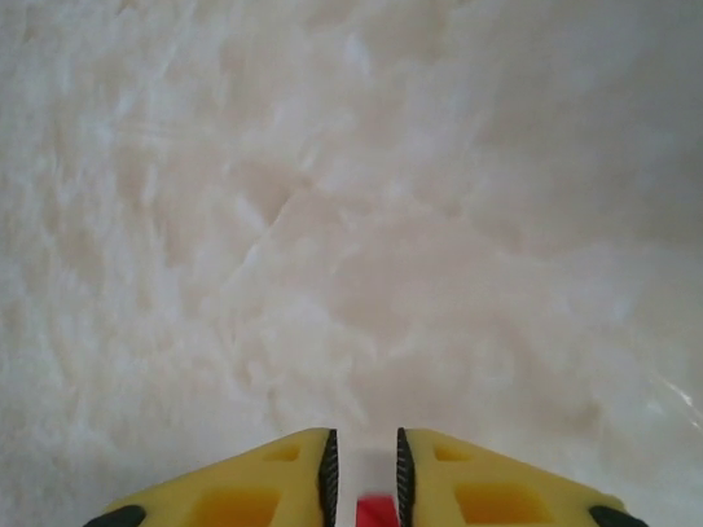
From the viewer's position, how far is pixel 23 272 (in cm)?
44.5

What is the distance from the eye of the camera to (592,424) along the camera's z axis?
138 millimetres

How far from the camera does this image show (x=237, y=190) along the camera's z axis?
0.236m

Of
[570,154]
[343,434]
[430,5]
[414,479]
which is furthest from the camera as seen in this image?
[343,434]

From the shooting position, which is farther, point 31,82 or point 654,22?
point 31,82

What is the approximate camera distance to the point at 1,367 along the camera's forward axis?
0.510 meters

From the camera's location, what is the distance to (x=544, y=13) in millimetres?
138

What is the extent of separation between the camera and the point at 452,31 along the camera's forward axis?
157 millimetres

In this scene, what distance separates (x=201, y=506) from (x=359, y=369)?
0.424 ft

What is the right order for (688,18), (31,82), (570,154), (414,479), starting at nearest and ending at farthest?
(414,479) < (688,18) < (570,154) < (31,82)

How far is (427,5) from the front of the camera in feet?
0.530

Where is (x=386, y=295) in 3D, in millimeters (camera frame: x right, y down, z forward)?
(13, 12, 182)

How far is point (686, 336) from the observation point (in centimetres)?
12.1

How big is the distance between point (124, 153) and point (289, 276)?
15.8 cm

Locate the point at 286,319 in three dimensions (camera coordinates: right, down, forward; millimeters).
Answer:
(-28, 24, 219)

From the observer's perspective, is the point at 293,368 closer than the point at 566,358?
No

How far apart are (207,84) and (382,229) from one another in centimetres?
12.6

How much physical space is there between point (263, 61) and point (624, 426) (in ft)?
0.622

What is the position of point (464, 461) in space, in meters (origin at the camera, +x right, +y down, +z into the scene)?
(0.017, 0.029, 0.075)

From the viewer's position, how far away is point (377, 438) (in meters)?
0.190

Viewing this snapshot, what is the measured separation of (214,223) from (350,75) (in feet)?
0.344

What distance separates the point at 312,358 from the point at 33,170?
0.333 m
